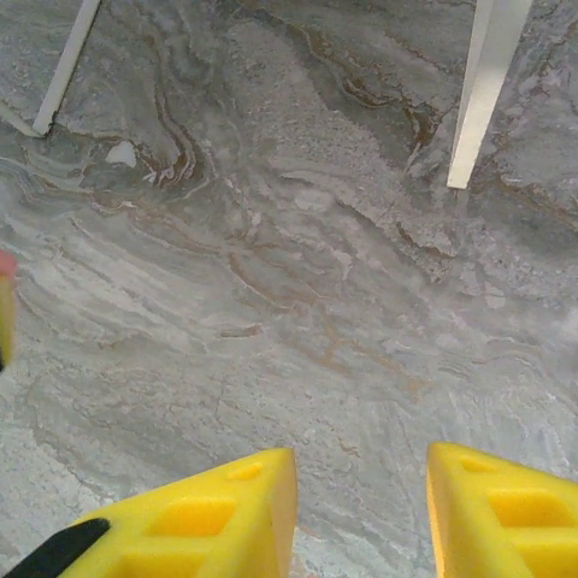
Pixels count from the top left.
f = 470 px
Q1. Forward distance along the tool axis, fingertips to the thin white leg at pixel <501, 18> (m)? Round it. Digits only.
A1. 0.12

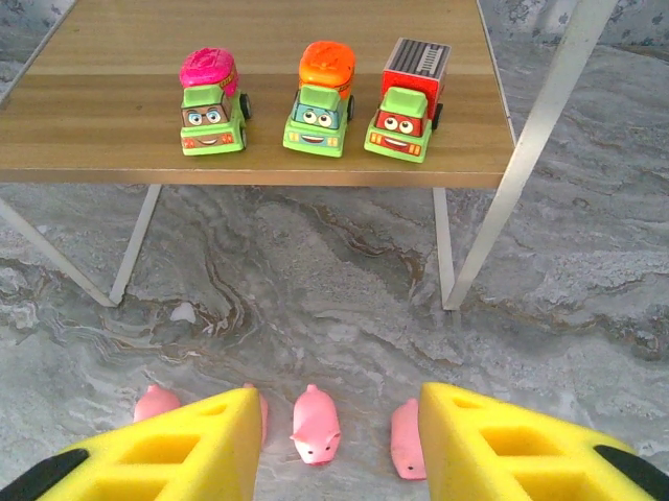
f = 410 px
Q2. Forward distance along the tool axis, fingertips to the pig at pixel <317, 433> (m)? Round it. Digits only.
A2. 0.12

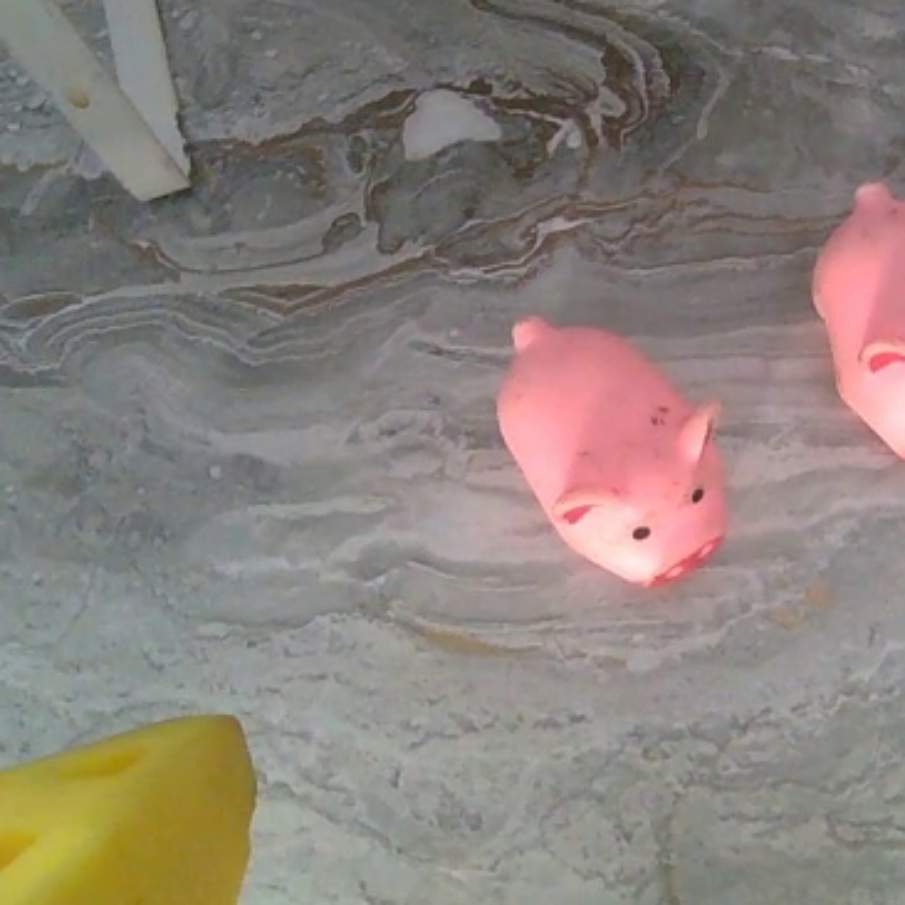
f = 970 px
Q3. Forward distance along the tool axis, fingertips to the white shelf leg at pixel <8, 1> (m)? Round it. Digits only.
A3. 0.10

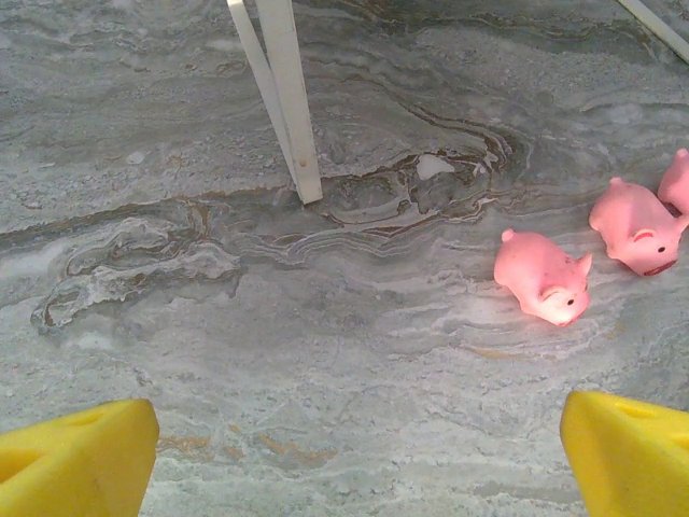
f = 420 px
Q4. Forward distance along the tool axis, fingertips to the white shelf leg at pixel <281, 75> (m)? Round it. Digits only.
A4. 0.11

